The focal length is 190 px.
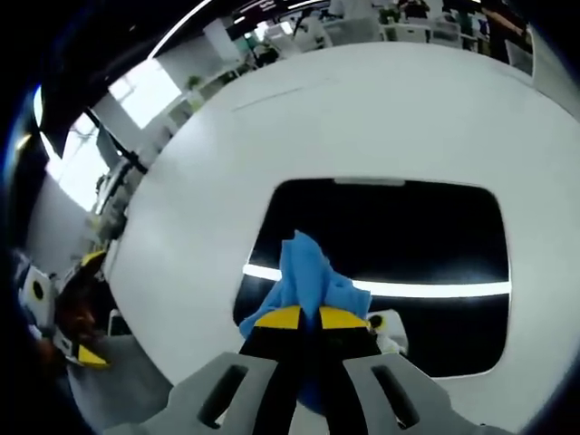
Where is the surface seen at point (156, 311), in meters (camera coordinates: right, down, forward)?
(-0.204, 0.127, 0.194)

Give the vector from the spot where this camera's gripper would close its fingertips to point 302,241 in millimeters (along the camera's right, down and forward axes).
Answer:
(-9, -42, 2)

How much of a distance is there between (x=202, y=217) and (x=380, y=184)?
0.23 m

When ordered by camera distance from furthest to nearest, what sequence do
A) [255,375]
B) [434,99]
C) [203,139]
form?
[203,139] → [434,99] → [255,375]

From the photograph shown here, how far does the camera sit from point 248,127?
0.34 metres

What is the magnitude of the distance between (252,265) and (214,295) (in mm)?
58

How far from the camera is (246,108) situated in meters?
0.42

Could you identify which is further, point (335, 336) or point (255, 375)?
point (335, 336)

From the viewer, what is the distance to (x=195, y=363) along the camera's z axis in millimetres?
138

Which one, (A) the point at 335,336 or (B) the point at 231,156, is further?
(B) the point at 231,156

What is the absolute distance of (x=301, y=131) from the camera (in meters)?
0.26

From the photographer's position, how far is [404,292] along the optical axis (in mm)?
111

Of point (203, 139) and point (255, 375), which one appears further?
point (203, 139)

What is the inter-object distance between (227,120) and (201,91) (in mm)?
3738

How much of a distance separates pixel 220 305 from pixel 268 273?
2.54 inches

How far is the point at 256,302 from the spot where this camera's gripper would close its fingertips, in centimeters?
5.3

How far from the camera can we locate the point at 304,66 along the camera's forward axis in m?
0.49

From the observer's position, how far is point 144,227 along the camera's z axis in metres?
0.33

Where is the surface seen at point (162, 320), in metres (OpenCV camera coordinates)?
(-0.183, 0.131, 0.182)

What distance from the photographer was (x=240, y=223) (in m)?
0.21

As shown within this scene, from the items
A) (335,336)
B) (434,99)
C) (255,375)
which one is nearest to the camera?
(255,375)

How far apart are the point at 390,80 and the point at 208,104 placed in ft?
2.62

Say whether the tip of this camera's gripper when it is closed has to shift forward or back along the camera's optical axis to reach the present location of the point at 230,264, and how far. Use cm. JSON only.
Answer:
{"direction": "forward", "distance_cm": 5.7}

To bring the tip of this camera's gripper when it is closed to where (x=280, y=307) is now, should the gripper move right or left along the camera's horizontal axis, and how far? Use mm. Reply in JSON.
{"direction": "left", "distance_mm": 24}

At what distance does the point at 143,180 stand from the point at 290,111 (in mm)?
631

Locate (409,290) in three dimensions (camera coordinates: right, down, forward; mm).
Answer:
(75, 47, 110)

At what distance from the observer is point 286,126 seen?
0.925 ft
